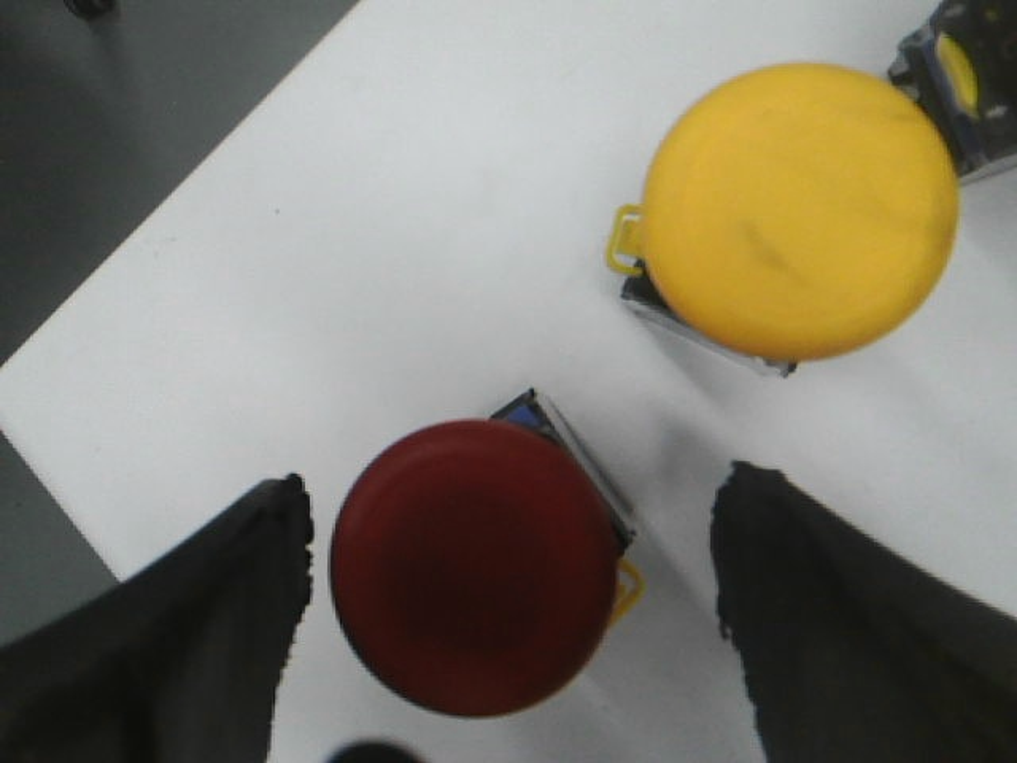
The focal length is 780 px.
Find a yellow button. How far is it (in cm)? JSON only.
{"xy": [800, 202], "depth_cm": 9.8}
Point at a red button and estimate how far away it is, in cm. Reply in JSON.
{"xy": [474, 547], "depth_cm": 10.0}
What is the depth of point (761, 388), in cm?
16.9
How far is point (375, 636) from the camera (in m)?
0.101
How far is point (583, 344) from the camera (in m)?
0.176
